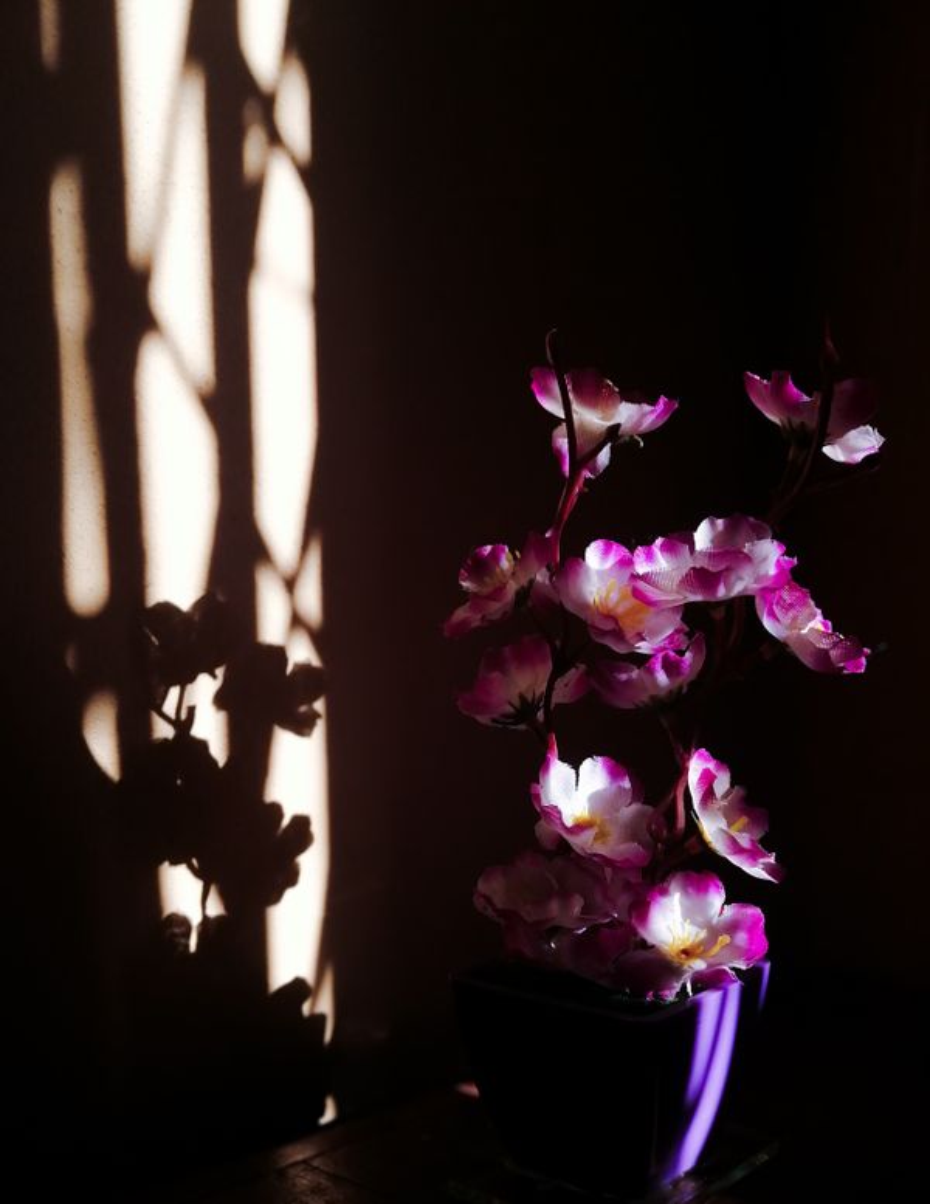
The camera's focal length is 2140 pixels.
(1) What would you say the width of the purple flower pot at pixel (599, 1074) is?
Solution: 0.078 m.
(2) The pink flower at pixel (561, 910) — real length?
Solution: 0.050 m.
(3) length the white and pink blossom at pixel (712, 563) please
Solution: 0.044 m.
